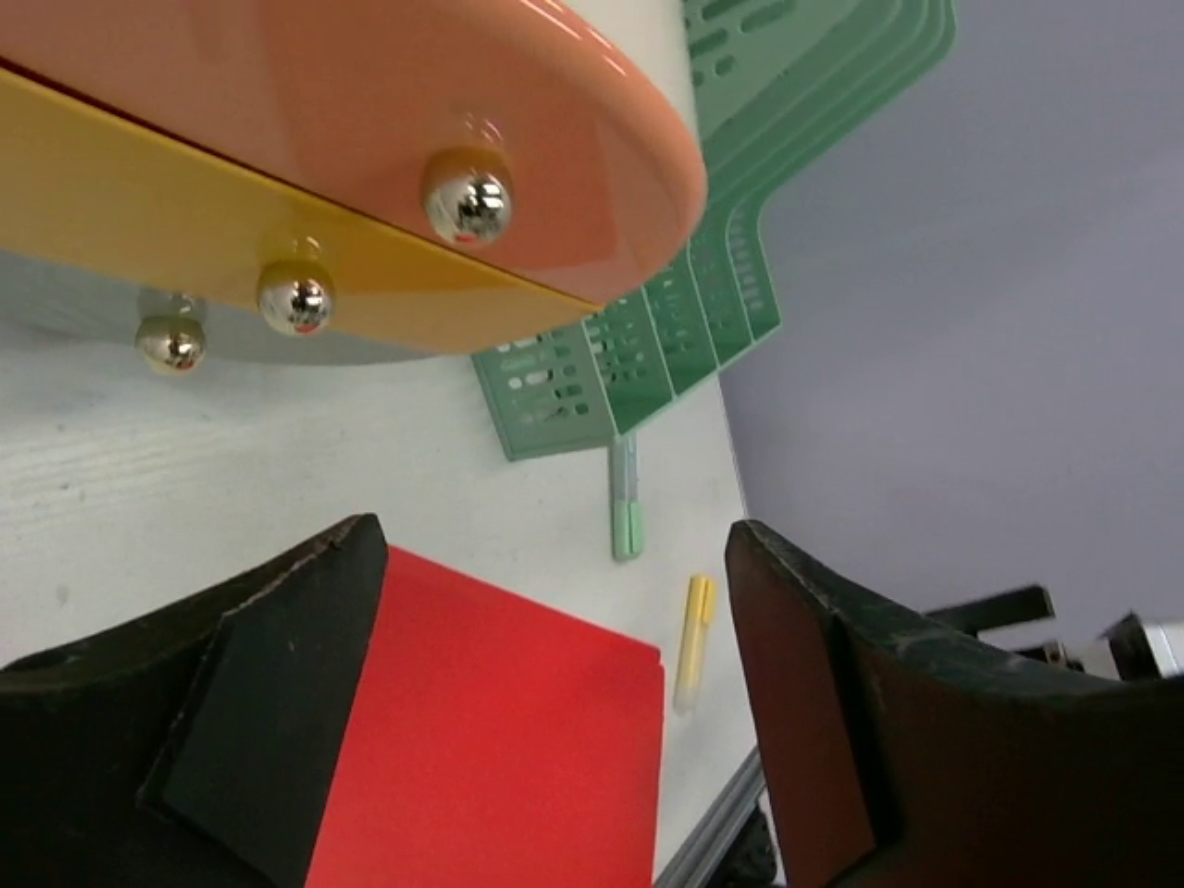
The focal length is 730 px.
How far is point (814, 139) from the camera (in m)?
0.579
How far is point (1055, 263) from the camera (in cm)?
64.0
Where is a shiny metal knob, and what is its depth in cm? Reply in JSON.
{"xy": [293, 287], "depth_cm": 20.9}
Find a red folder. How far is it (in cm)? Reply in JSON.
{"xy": [500, 759], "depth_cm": 43.4}
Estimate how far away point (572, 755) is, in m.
0.487
